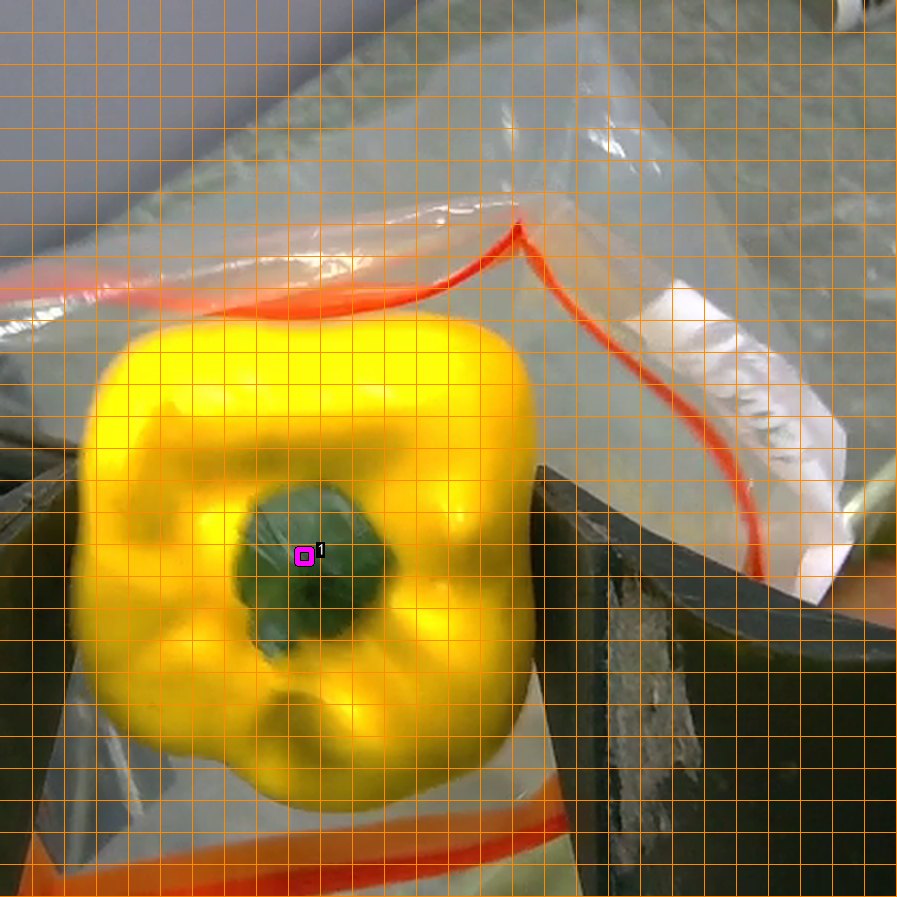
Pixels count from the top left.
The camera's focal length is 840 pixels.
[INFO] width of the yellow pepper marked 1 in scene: 6.1 cm.
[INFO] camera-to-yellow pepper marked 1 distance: 10.3 cm.
